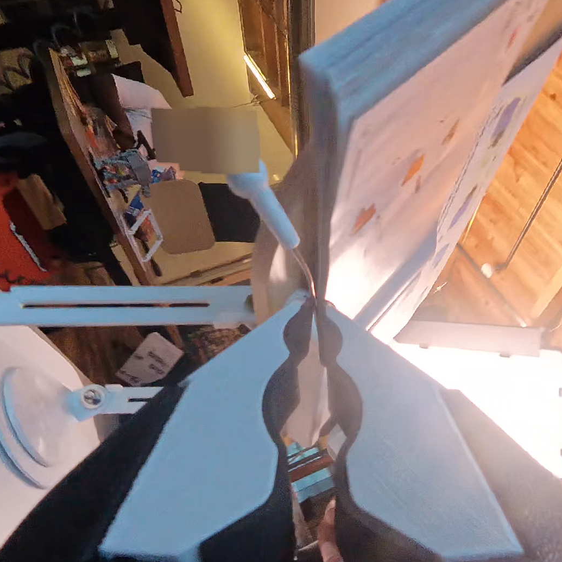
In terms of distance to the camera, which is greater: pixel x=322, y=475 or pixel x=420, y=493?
Pixel x=322, y=475.
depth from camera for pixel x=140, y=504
2.7 inches.
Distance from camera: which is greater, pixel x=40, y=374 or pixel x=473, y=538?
Pixel x=40, y=374.
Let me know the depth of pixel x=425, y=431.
3.1 inches.
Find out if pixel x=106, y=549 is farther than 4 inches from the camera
No.
